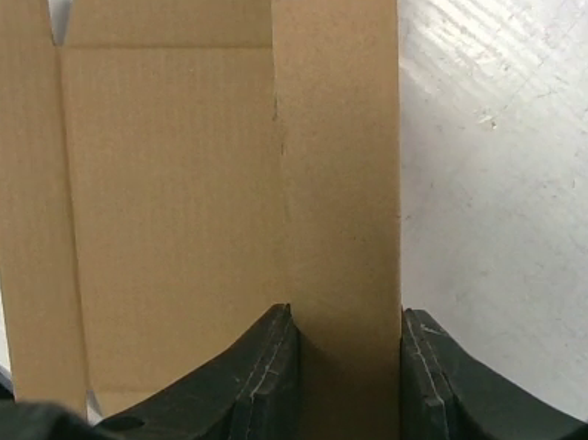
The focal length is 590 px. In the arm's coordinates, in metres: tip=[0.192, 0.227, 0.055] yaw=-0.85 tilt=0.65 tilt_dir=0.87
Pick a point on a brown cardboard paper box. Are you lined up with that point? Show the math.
Brown cardboard paper box: pixel (194, 157)
Spot straight below the gripper: (339, 295)
Offset right in the picture ≈ -0.054 m
Offset up in the picture ≈ 0.029 m
Picture right, in the arm's axes = (cos(yaw), sin(yaw)) = (cos(-0.85), sin(-0.85)) = (0.660, -0.751)
Picture up, in the arm's axes = (-sin(yaw), cos(yaw)) = (0.751, 0.660)
Move = offset right × picture right + offset up × picture up = -0.054 × (0.660, -0.751) + 0.029 × (0.751, 0.660) = (-0.014, 0.060) m
Goal = tip + move = (0.192, 0.227) + (-0.014, 0.060) = (0.178, 0.287) m
Length of the move = √((-0.014)² + 0.060²) = 0.062 m
Lined up (within 0.02 m)? 0.062 ≥ 0.02, so no
